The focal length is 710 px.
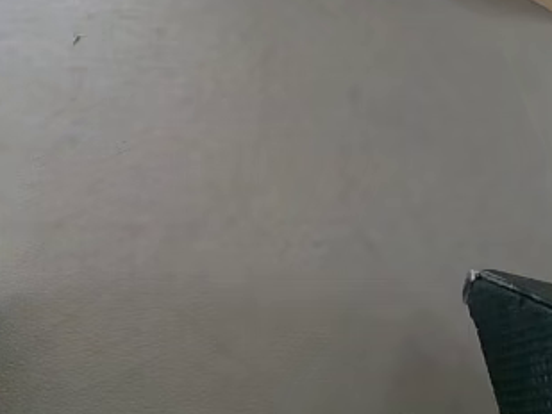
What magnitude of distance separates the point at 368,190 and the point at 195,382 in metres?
0.048

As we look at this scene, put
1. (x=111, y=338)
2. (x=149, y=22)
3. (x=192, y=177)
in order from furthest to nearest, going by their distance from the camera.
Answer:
(x=149, y=22)
(x=192, y=177)
(x=111, y=338)

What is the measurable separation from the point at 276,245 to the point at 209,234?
0.036ft

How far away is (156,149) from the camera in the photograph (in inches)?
4.90

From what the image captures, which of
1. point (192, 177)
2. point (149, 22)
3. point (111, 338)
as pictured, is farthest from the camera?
point (149, 22)

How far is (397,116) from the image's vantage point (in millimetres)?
141

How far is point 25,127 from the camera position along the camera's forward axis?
0.122 meters

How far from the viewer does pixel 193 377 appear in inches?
3.91

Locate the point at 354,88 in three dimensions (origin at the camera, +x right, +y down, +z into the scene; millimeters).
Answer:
(15, -23, 144)

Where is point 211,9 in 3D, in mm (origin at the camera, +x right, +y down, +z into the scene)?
(-14, -42, 153)

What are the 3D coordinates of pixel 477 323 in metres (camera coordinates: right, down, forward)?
(0.027, 0.016, 0.099)

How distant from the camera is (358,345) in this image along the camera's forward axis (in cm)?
10.7

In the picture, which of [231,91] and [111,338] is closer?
[111,338]

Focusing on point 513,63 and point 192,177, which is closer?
point 192,177

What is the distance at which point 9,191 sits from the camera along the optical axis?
0.113 metres

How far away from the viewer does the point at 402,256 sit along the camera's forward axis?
4.68 inches

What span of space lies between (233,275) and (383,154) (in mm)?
40

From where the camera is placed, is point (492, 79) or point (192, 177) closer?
point (192, 177)

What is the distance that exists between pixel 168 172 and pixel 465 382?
0.058 meters

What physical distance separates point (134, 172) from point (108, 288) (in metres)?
0.024

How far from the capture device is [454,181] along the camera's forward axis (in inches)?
5.19

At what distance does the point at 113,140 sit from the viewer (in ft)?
0.407

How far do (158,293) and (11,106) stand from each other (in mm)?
48
